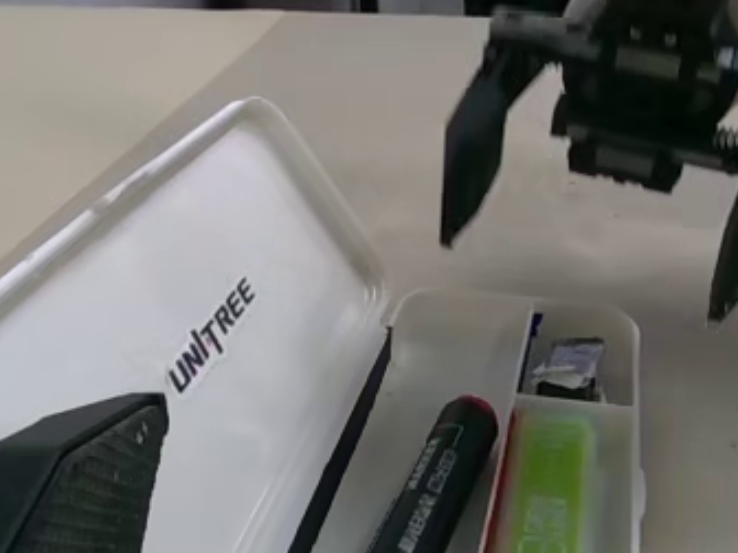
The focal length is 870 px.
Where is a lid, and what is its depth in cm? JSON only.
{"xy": [218, 286], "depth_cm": 25.6}
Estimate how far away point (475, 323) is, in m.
0.33
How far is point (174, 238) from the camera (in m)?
0.24
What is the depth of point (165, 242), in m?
0.24
